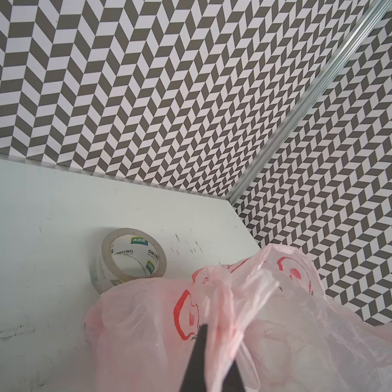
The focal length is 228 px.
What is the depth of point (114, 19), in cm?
36.1
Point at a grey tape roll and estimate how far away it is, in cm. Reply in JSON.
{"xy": [133, 261], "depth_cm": 39.2}
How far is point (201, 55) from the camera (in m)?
0.46
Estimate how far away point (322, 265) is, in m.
0.67
